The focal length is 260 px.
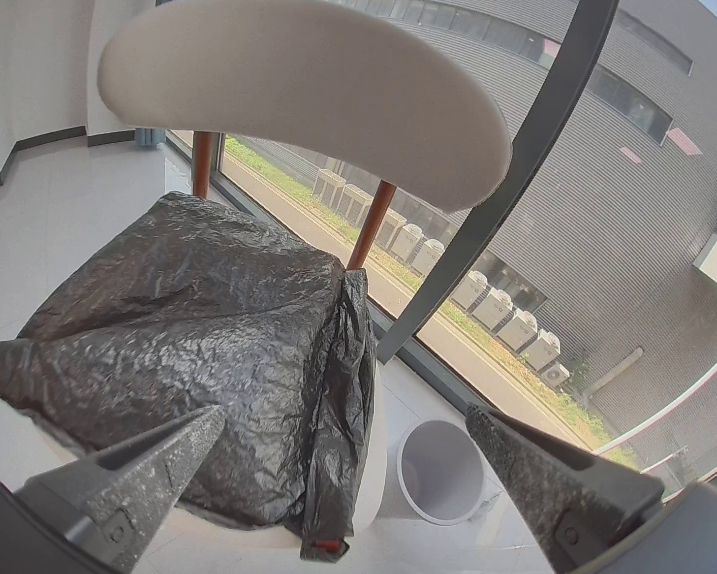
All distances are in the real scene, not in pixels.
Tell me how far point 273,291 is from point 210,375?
0.412 ft

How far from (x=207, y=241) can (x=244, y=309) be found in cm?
10.6

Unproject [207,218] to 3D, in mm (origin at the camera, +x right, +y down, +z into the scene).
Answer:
(-195, -90, 293)

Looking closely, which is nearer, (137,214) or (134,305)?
(134,305)

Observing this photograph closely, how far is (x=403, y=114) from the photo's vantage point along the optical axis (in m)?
0.261

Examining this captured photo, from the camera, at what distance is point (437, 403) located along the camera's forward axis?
0.840 metres

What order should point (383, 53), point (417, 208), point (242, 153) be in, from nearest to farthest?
point (383, 53) → point (417, 208) → point (242, 153)

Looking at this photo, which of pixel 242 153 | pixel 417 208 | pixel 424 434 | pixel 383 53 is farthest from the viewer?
pixel 242 153

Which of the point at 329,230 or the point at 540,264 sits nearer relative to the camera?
the point at 540,264

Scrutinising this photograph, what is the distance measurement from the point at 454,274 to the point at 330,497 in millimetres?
561

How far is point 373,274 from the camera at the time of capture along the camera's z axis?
0.973 m

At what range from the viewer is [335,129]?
0.302 m

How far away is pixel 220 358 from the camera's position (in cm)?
18.6

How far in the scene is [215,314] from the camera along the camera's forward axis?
0.719 ft

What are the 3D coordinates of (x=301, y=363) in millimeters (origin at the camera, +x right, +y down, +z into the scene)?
(-55, 75, 240)

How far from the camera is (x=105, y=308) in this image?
172 mm

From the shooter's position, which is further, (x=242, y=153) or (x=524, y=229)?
(x=242, y=153)

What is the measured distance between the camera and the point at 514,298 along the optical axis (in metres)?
0.714

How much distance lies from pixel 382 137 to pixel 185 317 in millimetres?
297

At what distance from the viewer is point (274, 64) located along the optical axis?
232 mm

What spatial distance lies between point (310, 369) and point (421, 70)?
34.5 cm

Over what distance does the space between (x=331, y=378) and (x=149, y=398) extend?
6.82 inches

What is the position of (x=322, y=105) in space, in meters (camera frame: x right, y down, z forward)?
(-0.042, -0.229, 0.278)
